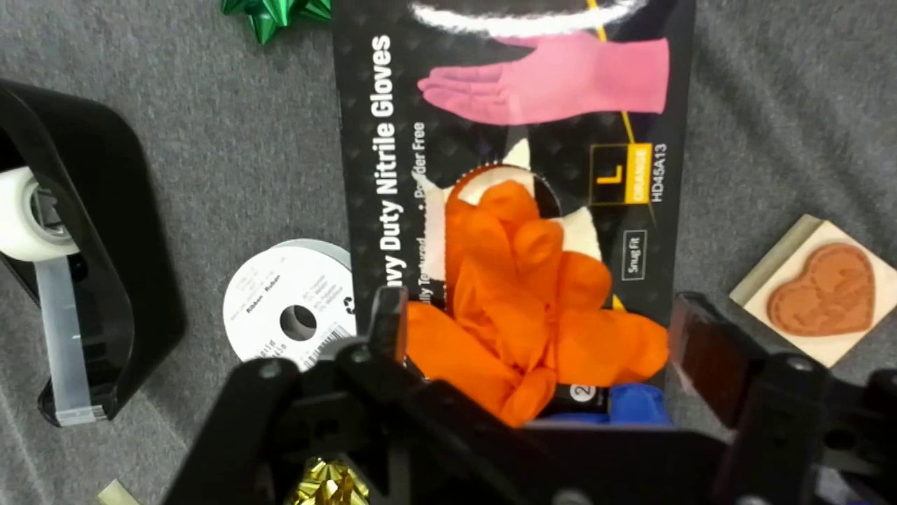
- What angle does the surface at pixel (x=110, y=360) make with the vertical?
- Approximately 49 deg
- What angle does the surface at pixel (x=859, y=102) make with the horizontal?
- Approximately 0 deg
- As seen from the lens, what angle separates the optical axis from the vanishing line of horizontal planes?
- Approximately 74 deg
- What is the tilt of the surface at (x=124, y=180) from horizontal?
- Approximately 85 deg
